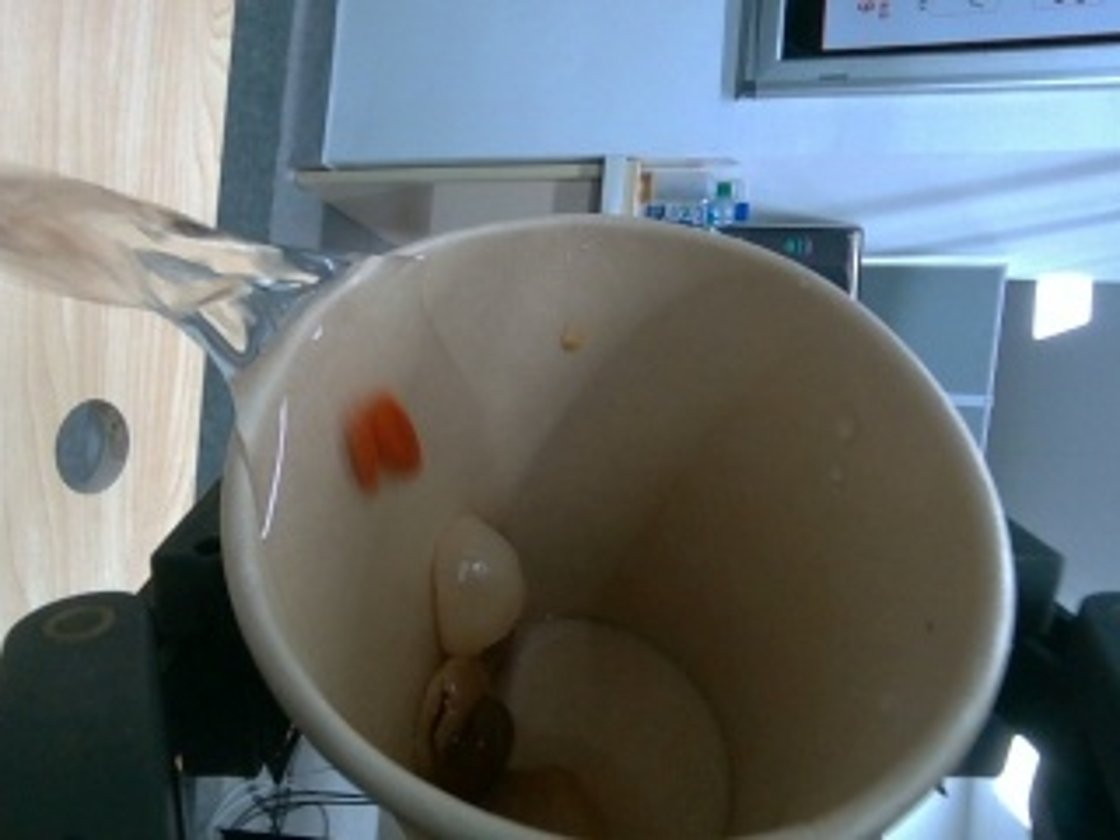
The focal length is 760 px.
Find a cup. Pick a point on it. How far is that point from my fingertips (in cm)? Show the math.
Where the fingertips would meet: at (562, 464), depth ≈ 11.2 cm
Cup: at (638, 526), depth ≈ 12.9 cm
Forward = object depth − fingertip depth = 12.9 − 11.2 = 1.7 cm
Right of the fingertips ≈ 1.4 cm
Down from the fingertips ≈ 1.2 cm
Distance = √(forward² + right² + down²) = √(1.7² + 1.4² + 1.2²) = 2.5 cm
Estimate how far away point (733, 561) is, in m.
0.113
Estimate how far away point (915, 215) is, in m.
1.612
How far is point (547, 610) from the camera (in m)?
0.144
